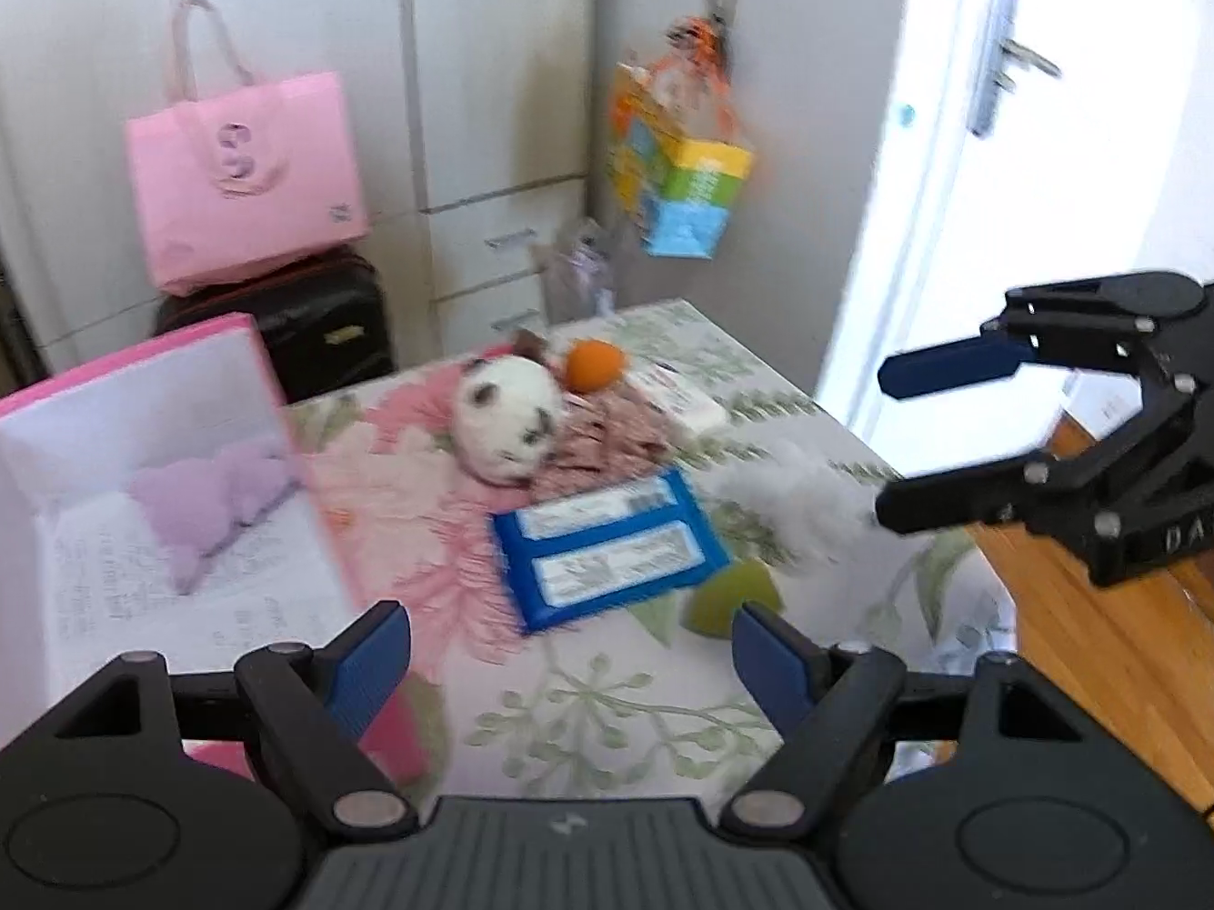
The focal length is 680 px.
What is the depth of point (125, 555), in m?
0.38
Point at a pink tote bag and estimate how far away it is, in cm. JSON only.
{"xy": [245, 179], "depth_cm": 80.1}
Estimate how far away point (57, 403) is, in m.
0.35
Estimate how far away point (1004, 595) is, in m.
0.40
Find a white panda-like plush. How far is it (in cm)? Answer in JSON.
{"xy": [506, 418], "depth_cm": 41.0}
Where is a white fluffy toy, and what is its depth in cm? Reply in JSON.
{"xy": [794, 495], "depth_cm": 38.3}
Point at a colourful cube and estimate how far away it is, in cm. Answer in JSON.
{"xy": [678, 175], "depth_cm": 84.2}
